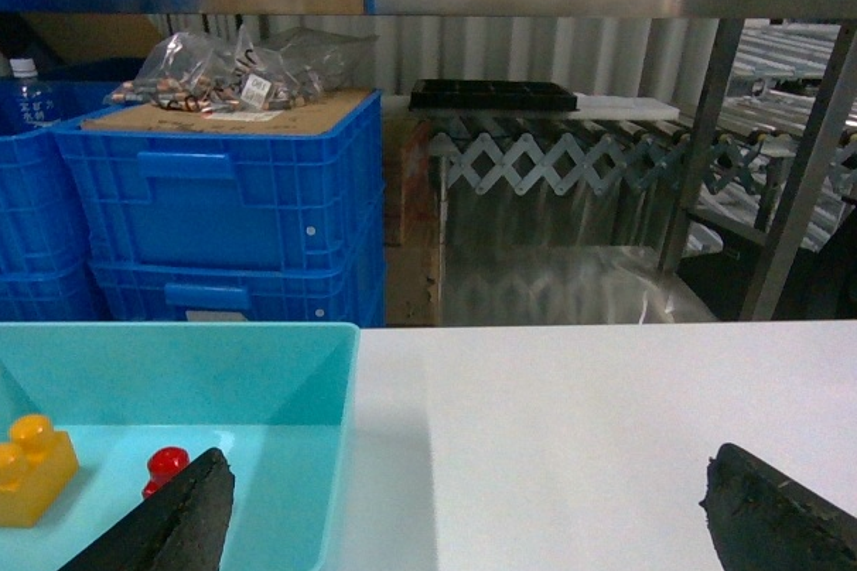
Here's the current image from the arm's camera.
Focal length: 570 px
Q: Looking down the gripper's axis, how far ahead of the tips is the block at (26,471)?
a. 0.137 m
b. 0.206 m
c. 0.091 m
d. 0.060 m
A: b
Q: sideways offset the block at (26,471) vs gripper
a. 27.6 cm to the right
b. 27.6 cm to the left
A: b
